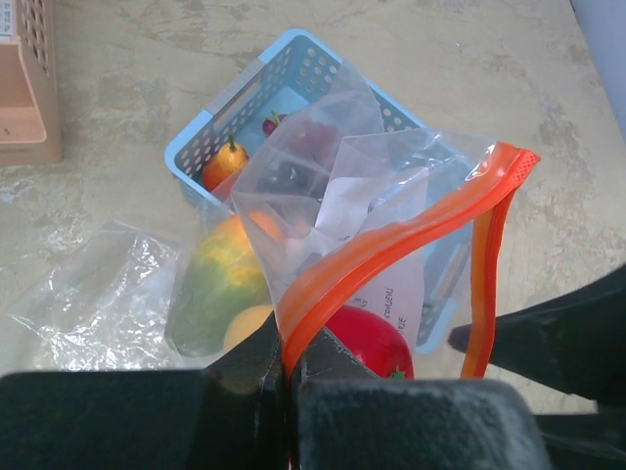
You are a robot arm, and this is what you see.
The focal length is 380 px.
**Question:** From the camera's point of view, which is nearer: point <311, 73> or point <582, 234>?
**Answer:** point <311, 73>

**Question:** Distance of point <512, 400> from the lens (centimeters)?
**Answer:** 3.2

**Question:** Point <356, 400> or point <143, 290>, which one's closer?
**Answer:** point <356, 400>

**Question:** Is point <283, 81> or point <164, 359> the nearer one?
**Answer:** point <164, 359>

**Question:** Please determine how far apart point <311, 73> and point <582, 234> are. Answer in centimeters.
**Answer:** 44.8

